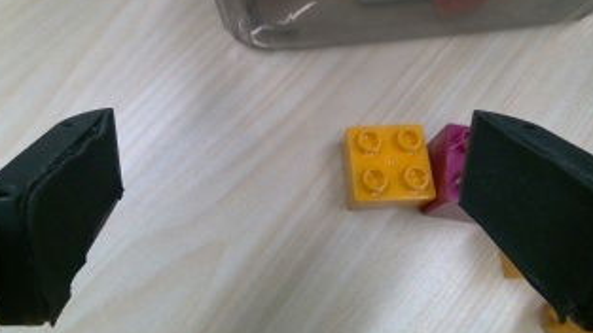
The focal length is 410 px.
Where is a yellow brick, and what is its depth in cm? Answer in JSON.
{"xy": [389, 165], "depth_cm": 16.6}
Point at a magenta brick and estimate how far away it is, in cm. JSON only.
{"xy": [449, 167], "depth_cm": 15.6}
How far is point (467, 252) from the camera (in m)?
0.169
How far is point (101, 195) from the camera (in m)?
0.085
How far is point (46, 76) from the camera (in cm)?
21.6
